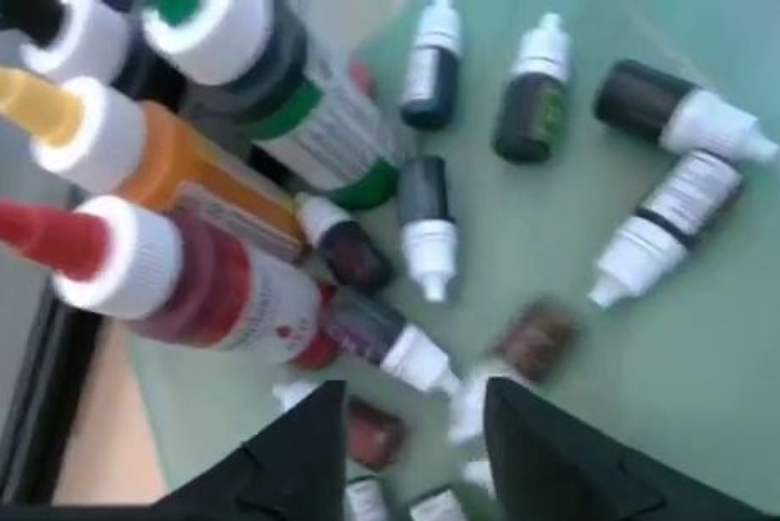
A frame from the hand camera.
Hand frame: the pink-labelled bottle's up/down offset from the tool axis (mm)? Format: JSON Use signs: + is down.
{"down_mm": -21}
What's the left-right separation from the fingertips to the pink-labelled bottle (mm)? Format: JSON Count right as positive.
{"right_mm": -59}
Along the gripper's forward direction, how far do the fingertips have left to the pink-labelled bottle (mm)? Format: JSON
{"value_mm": 25}
